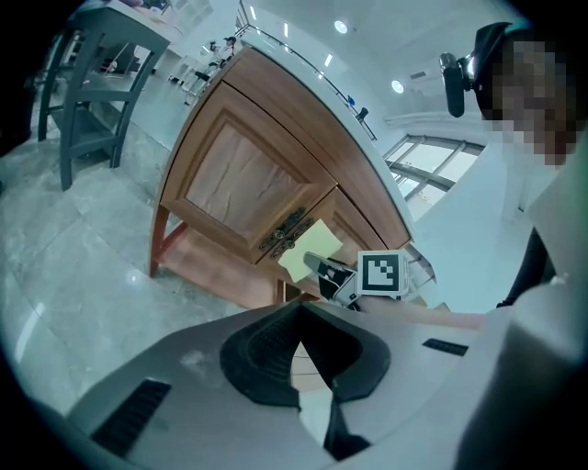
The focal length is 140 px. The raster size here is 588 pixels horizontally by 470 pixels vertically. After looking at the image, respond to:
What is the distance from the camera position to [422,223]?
2.080 metres

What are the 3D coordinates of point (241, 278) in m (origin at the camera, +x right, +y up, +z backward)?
(-0.248, -0.194, -0.584)

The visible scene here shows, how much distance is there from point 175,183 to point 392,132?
23.715 feet

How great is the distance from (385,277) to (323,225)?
0.155 m

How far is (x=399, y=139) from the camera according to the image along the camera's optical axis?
13.620 ft

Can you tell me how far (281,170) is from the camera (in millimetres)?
235

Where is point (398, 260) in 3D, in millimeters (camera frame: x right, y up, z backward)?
(142, -35, -168)

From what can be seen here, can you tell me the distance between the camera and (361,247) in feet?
1.140

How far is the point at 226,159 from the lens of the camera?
217mm

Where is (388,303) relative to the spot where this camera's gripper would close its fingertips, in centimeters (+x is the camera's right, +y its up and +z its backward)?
(13.4, -5.3, -7.1)

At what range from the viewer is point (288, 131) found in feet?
0.636

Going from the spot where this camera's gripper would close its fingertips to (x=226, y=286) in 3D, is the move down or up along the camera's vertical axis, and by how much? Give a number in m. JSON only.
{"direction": "down", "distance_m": 0.157}

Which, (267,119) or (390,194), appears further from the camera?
(390,194)

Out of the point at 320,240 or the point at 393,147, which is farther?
the point at 393,147

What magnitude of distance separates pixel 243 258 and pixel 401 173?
497.7 cm

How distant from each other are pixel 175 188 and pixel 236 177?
0.141m

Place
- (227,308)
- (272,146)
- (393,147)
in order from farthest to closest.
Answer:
(393,147)
(227,308)
(272,146)

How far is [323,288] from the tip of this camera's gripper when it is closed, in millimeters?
184

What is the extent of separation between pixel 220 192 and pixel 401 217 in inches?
16.06

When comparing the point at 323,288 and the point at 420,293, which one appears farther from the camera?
the point at 420,293

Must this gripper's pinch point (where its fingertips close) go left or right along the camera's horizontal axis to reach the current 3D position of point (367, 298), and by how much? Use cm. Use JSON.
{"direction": "right", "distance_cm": 10.3}

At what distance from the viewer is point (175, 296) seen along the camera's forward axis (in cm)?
43.2

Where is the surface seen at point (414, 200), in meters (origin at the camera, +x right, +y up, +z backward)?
(2.885, 0.852, -2.746)

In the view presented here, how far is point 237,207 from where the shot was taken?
27.1cm

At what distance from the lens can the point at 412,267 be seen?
164.6 centimetres

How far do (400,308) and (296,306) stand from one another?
0.180m

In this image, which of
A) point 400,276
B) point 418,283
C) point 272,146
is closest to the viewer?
point 400,276
